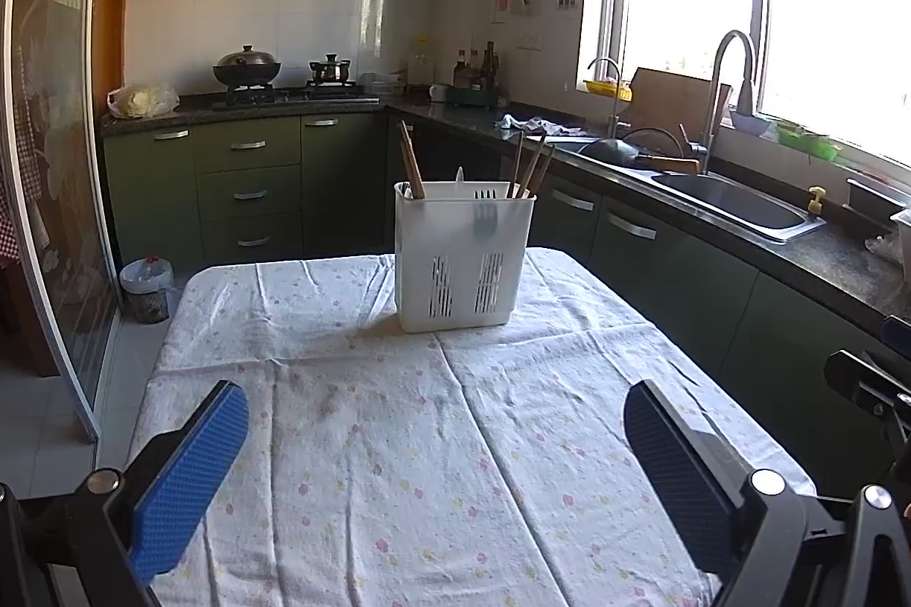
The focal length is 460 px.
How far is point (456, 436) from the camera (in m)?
0.37
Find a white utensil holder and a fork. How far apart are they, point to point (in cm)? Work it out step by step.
White utensil holder: at (463, 256), depth ≈ 47.9 cm
Fork: at (486, 215), depth ≈ 46.4 cm
Offset across the image ≈ 4.7 cm
Depth offset = 47.9 - 46.4 = 1.5 cm
Straight-line distance = √(offset across the image² + depth offset²) = √(4.7² + 1.5²) = 4.9 cm
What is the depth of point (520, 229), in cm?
48.2
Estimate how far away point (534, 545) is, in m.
0.27
